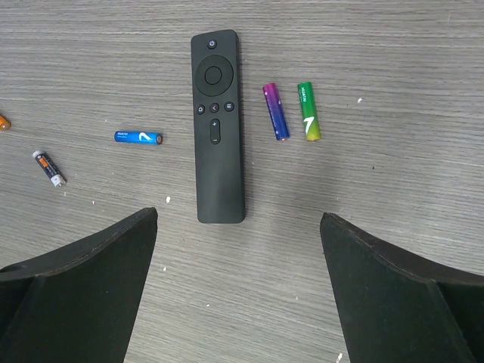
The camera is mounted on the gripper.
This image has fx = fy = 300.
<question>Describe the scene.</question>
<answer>A slim black remote control lies on a grey wood-grain surface. Small batteries in blue, purple, green and black are scattered around it, and an orange object is partly visible at the left edge. Two dark gripper fingers reach in from the bottom.</answer>
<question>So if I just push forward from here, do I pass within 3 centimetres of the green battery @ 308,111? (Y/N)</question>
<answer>N</answer>
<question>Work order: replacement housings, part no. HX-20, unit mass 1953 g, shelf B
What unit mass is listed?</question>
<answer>The listed unit mass is 1953 g.</answer>
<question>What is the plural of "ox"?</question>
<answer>The plural of "ox" is "oxen".</answer>
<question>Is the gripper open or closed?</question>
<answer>The gripper is open.</answer>
